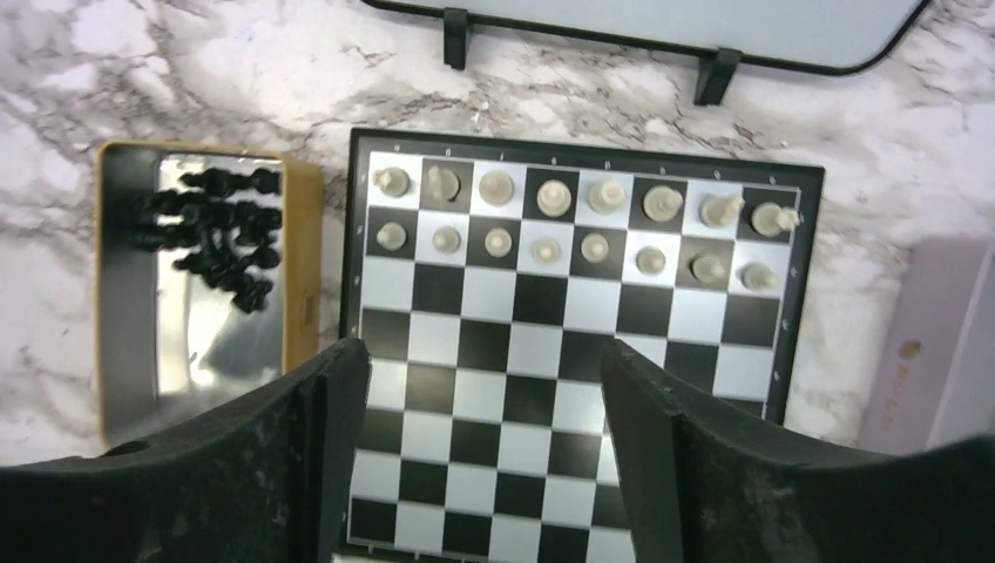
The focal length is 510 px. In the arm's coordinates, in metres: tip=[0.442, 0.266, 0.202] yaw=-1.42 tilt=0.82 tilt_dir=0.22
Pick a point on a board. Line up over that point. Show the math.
Board: pixel (485, 472)
Going straight down, the gripper lands at: (514, 300)
Offset right in the picture ≈ -0.021 m
Offset up in the picture ≈ -0.111 m
Picture right, in the arm's axes = (cos(yaw), sin(yaw)) = (cos(-1.42), sin(-1.42)) = (0.150, -0.989)
Picture up, in the arm's axes = (-sin(yaw), cos(yaw)) = (0.989, 0.150)
Move = offset right × picture right + offset up × picture up = -0.021 × (0.150, -0.989) + (-0.111) × (0.989, 0.150) = (-0.113, 0.004) m
Target = tip + move = (0.442, 0.266) + (-0.113, 0.004) = (0.329, 0.270) m
Distance to move = √((-0.113)² + 0.004²) = 0.113 m
Lined up before the move (within 0.02 m)? 0.113 ≥ 0.02, so no
